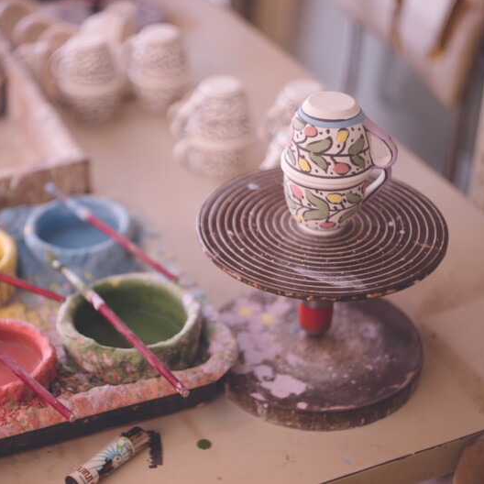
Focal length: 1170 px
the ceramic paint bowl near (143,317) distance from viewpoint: 0.973 m.
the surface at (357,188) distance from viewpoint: 0.862 m.
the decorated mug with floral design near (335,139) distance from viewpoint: 0.841 m.
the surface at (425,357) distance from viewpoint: 0.968 m.
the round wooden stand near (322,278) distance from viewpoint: 0.845 m.
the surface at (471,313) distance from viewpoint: 1.010 m.
